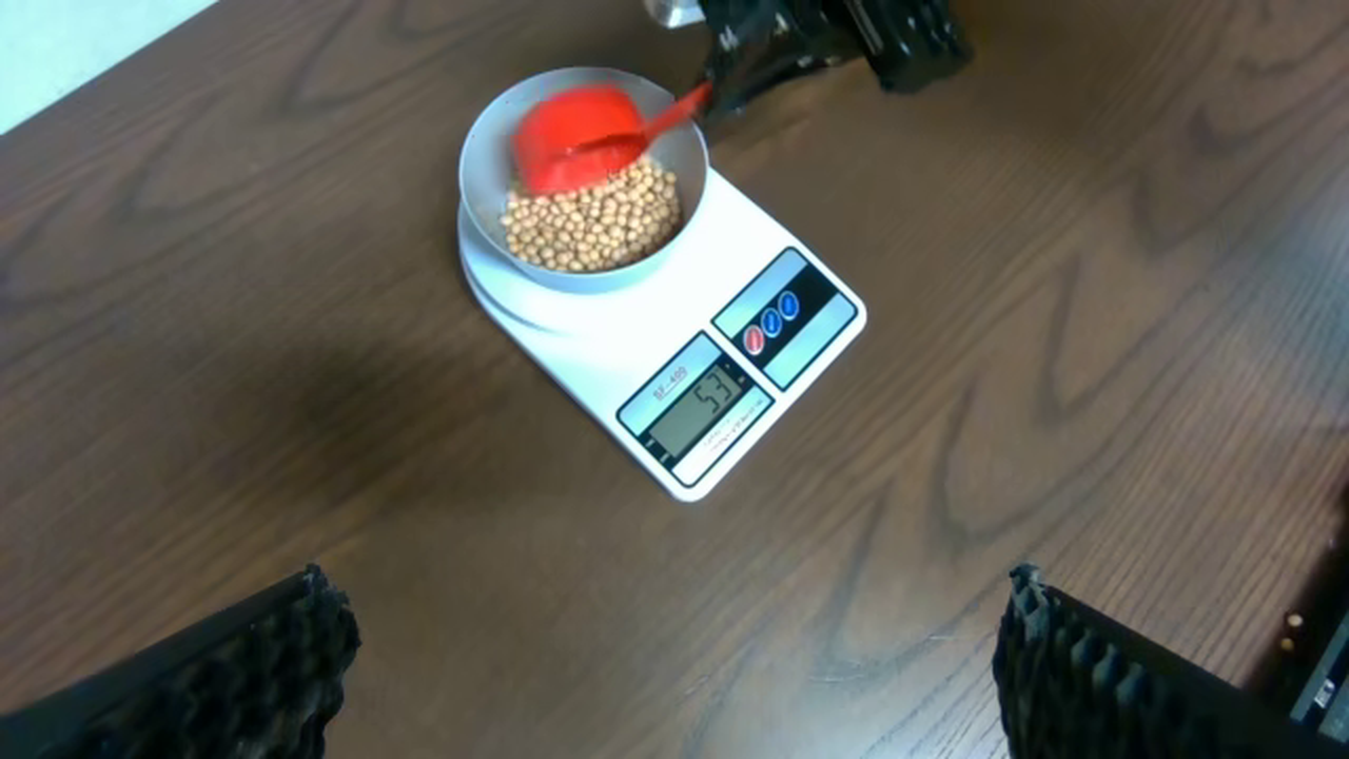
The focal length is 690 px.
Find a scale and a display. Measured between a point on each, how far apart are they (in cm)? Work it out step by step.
Scale: at (686, 355), depth ≈ 36.6 cm
Display: at (713, 393), depth ≈ 36.4 cm
Difference across the image ≈ 2.5 cm
Depth difference = 36.6 − 36.4 = 0.2 cm
Straight-line distance = √(difference across the image² + depth difference²) = √(2.5² + 0.2²) = 2.5 cm
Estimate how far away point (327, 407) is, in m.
0.370
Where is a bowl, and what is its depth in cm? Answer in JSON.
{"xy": [677, 150], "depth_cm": 35.5}
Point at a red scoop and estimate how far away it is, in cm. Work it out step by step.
Position in the image: (582, 135)
Edge pixels: (514, 156), (702, 103)
Span in the image = √((702 − 514)² + (156 − 103)²) = 195 px
True span ≈ 8.8 cm
Distance = focal length × true span / span in the image = 690 × 8.8 / 195 = 31.1 cm
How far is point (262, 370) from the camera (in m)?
0.375
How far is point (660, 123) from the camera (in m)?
0.318
